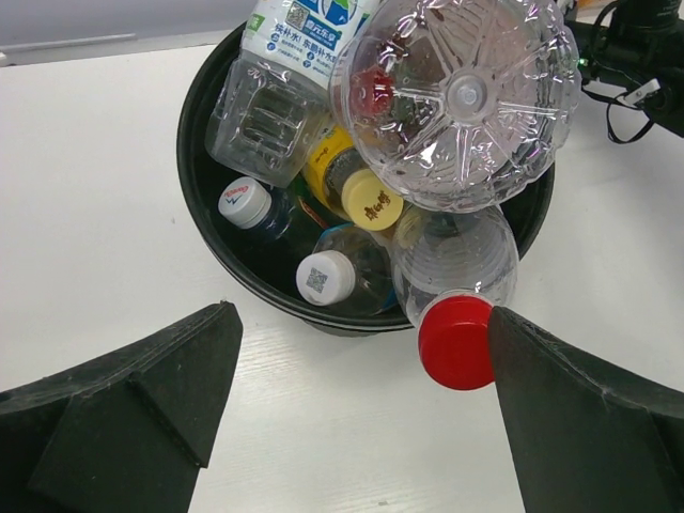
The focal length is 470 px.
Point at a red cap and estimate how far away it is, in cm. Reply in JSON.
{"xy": [455, 342], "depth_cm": 16.0}
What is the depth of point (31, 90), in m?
0.575
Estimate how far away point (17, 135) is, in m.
0.557
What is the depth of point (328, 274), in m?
0.255
